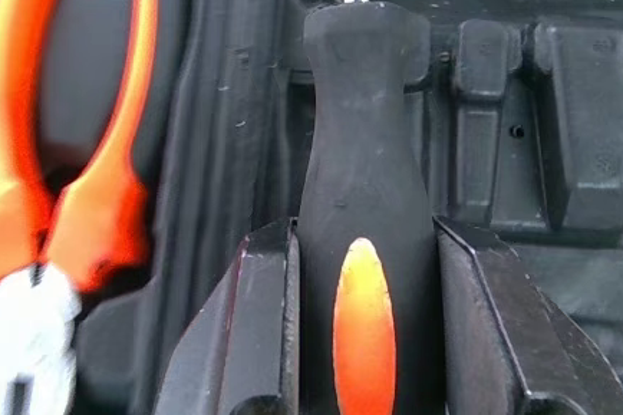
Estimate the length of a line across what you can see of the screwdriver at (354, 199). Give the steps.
True size ≈ 1.9 cm
Opposite edges: (301, 200), (426, 198)
Size in pixels = √((426 - 301)² + (200 - 198)²) = 125 px
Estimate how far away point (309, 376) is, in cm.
7.8
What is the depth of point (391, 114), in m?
0.09
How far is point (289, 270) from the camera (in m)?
0.07
